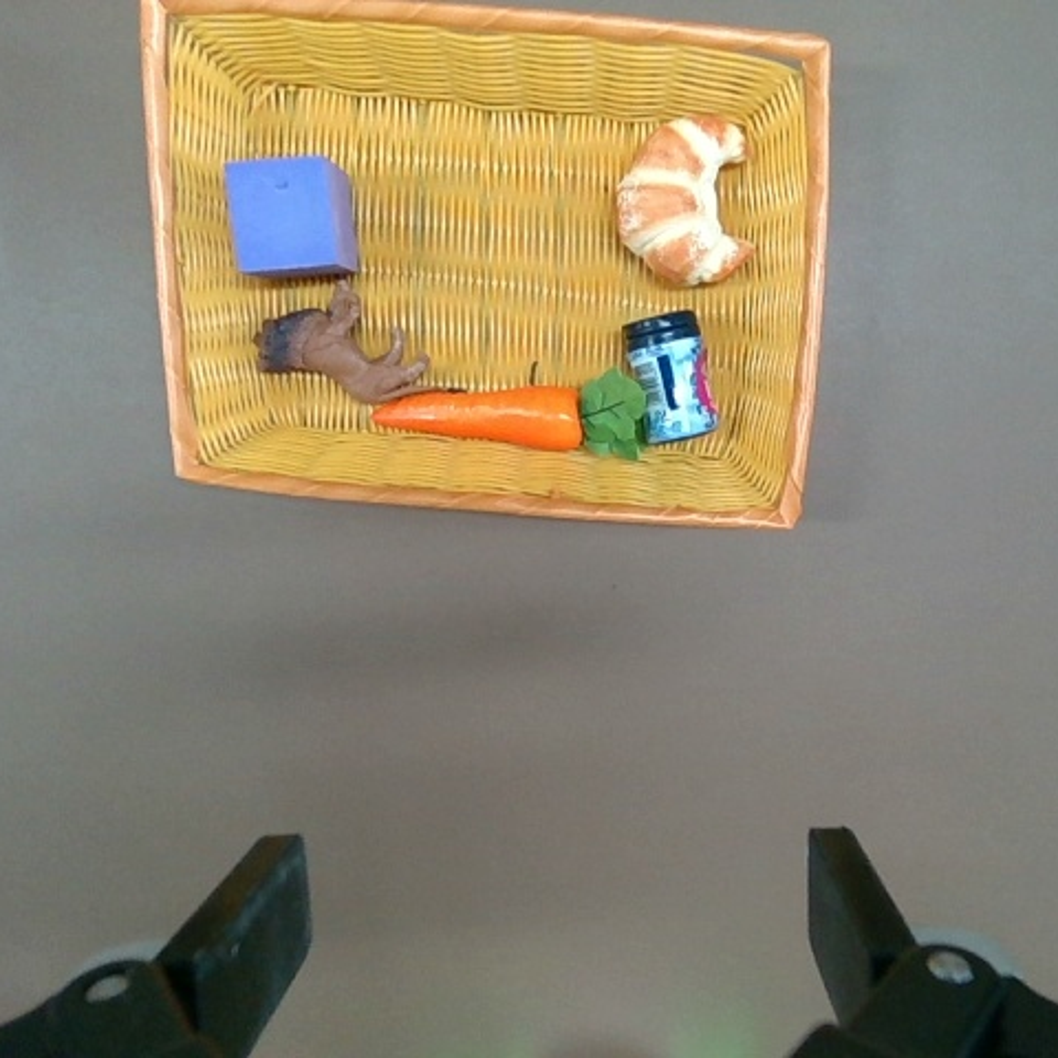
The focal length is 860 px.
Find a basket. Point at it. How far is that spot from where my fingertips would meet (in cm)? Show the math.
Where the fingertips would meet: pixel (561, 843), depth ≈ 16.4 cm
Basket: pixel (483, 131), depth ≈ 54.8 cm
Ahead = object depth − fingertip depth = 54.8 − 16.4 = 38.4 cm
Right of the fingertips ≈ -7.6 cm
Down from the fingertips ≈ -31.9 cm
Straight-line distance = √(ahead² + right² + down²) = √(38.4² + (-7.6)² + (-31.9)²) = 50.5 cm
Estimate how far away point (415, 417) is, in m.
0.564
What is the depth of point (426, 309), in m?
0.570
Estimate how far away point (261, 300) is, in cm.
55.9
